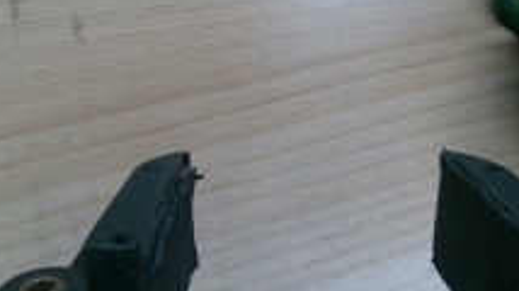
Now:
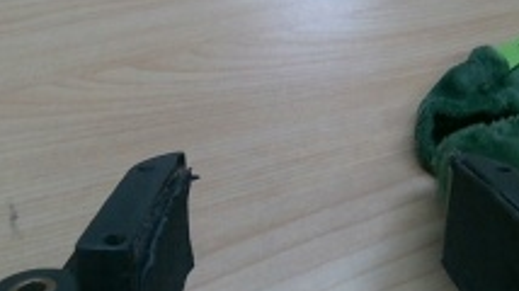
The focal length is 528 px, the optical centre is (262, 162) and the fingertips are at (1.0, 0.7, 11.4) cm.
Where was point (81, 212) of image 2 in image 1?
[146, 28]
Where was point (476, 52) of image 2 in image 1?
out of view
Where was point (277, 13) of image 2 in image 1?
out of view
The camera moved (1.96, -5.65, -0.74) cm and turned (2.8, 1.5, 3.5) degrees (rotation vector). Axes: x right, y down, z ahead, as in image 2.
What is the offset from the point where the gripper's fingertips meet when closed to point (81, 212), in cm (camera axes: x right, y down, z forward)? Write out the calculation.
Match in image 1: (146, 28)
Lens distortion: small
Without the rotation = (146, 28) rotated by (-2.8, -1.5, -3.5) degrees = (126, 62)
Parallax in y = 62 - 212 = -150 px
Pixels from centre = 62 - 162 = -100 px
Depth = (focal length × move down - pixels from centre × move ahead) / parallax = (528 × (-5.65) - (-100) × (-0.74)) / (-150) = (-2983.2 - 74) / (-150) = -3057.2 / (-150) = 20.4 cm
Right of the camera = (x - centre x) × depth / focal length = (81 - 262) × 20.4 / 528 = -7.0 cm
Down from the camera = (y - centre y) × depth / focal length = (212 - 162) × 20.4 / 528 = 1.9 cm
Offset = (right, down, depth) - fingertips = (-7.0, 1.9, 20.4) - (1.0, 0.7, 11.4) = (-8.0, 1.2, 9.0) cm
Between the fingers? no
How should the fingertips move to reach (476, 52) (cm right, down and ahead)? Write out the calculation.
Match in image 1: out of view, so can't triangulate
Estimated depth ≈ 24.8 cm
Right of the camera = (x - centre x) × depth / focal length = (476 - 262) × 24.8 / 528 = 10.1 cm
Down from the camera = (y - centre y) × depth / focal length = (52 - 162) × 24.8 / 528 = -5.2 cm
Offset = (right, down, depth) - fingertips = (10.1, -5.2, 24.8) - (1.0, 0.7, 11.4) = (9.1, -5.9, 13.4) cm
Between the fingers? no
